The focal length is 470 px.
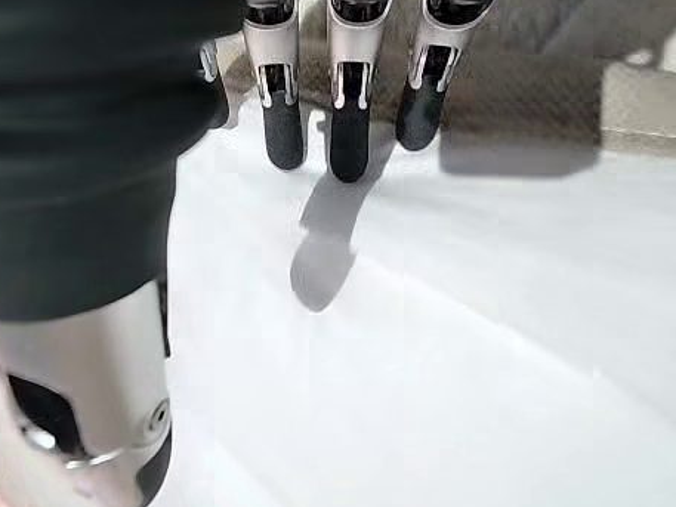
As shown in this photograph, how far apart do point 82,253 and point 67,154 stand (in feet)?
0.05

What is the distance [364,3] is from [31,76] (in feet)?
0.35

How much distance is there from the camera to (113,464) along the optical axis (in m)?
0.07

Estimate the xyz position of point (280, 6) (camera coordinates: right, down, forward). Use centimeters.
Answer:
(-1.7, -7.1, 13.1)

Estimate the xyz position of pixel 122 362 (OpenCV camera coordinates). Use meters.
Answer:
(-0.033, 0.017, 0.068)

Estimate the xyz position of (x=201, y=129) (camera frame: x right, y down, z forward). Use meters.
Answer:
(-0.018, -0.016, 0.060)

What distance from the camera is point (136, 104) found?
0.168ft

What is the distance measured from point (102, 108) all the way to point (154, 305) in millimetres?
32

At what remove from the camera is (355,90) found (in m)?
0.16

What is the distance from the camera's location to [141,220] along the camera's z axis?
61mm

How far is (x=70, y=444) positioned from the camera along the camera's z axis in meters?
0.07

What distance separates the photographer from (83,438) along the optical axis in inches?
2.78

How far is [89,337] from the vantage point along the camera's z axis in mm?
63

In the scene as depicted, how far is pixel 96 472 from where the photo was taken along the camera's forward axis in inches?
2.96

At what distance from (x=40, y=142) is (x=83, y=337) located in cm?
2.9

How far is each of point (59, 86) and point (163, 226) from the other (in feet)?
0.08

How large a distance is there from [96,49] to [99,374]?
0.05 m

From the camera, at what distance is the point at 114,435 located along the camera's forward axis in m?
0.07
